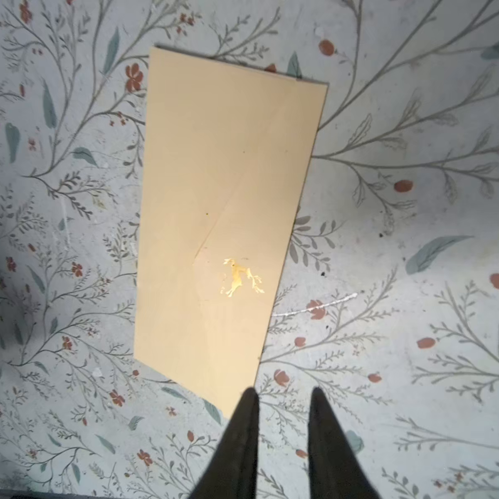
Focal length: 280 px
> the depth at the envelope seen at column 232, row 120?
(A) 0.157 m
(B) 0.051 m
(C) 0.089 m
A
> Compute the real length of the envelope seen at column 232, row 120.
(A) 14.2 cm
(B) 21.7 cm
B
